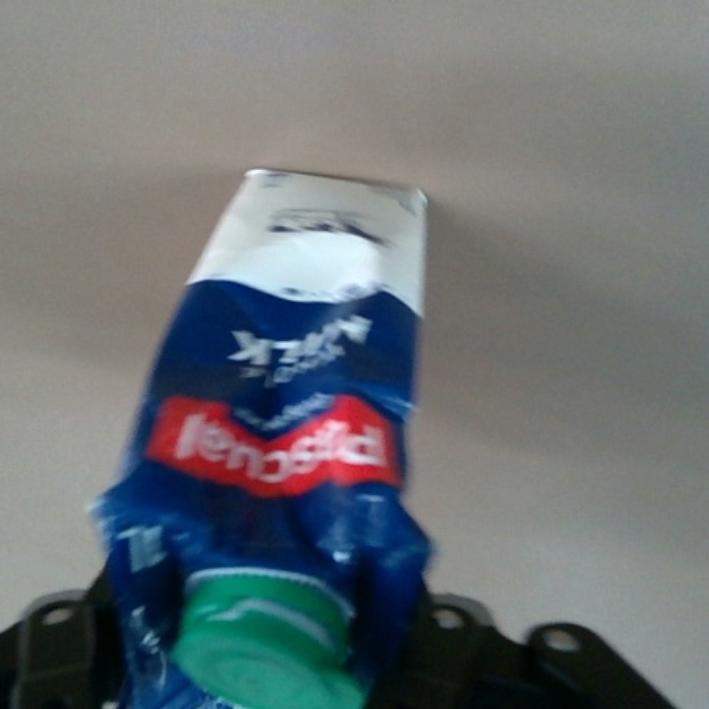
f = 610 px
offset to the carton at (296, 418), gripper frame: right 7 mm; up 45 mm; back 24 mm
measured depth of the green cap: 102 mm
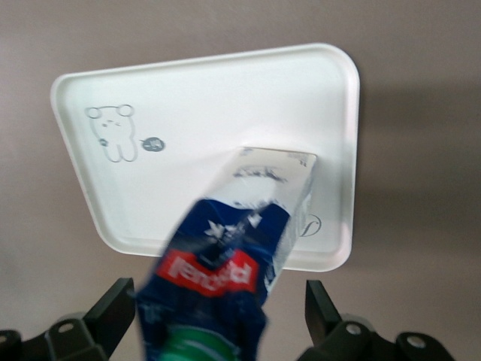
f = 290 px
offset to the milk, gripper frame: right 6 mm; up 31 mm; back 23 mm
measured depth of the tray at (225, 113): 275 mm
